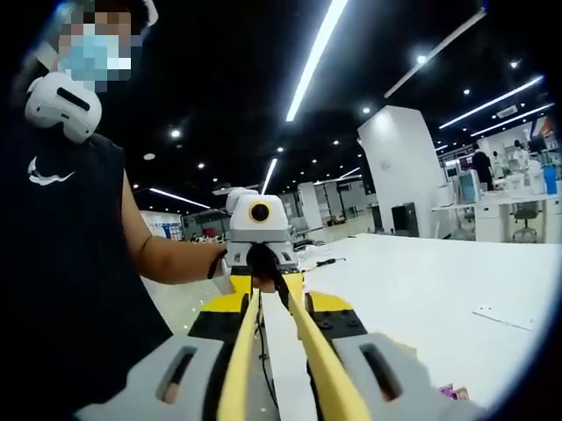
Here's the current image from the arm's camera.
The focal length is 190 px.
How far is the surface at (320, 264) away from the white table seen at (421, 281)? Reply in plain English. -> Best guess: 0.73 m.
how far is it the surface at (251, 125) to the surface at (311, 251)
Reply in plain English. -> Roughly 2.45 m.
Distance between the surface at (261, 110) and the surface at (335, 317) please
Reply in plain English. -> Best guess: 3.03 m.
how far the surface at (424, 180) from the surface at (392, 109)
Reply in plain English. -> Looks like 1.30 m.
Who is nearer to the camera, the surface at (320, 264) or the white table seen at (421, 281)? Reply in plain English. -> That would be the white table seen at (421, 281).
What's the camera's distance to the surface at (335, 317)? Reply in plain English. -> Roughly 0.07 m.
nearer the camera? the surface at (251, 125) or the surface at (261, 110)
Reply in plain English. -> Pretty sure it's the surface at (261, 110).
